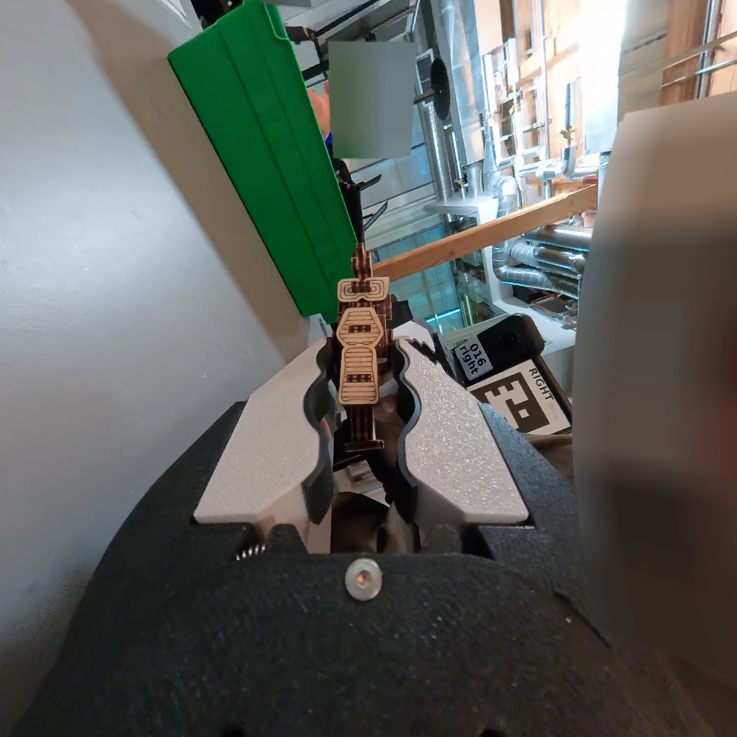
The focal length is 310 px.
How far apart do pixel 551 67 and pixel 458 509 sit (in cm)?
479.0

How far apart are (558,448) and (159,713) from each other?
39.9 centimetres

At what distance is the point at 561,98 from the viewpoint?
3.176 m

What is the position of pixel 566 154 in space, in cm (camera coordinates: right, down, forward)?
(155.3, -167.7, 242.7)

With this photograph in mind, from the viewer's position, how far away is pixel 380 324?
0.124m

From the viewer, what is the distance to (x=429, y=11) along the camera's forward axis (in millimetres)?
4611

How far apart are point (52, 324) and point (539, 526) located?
148mm

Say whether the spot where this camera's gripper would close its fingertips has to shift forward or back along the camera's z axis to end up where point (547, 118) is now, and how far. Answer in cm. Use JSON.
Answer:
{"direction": "forward", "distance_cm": 296.2}

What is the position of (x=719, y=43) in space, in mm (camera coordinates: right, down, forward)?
(2046, -1889, 1800)

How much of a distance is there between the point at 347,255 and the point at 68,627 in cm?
35.3

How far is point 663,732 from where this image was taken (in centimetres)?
3.7

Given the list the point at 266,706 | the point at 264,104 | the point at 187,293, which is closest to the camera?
the point at 266,706

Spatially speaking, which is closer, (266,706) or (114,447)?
(266,706)

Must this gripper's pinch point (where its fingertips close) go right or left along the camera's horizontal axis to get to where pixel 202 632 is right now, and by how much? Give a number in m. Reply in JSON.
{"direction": "left", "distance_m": 0.024}

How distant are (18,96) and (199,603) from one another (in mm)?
184

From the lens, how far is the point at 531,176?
144.02 inches

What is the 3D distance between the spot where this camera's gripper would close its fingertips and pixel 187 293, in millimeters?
110

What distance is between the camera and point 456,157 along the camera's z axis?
4845mm

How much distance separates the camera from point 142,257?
151 mm

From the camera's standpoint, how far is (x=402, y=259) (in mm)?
2751

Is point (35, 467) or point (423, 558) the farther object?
point (35, 467)

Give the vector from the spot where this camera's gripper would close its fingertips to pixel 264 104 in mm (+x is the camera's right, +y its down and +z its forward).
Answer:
(-94, -224, 126)

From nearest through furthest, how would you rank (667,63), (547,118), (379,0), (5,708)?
(5,708) < (379,0) < (667,63) < (547,118)

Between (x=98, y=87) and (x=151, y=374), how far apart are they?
15.8cm

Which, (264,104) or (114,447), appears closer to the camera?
(114,447)

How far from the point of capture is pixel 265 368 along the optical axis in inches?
9.69

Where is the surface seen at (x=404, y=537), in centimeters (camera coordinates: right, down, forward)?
(3.5, 16.1, 29.5)
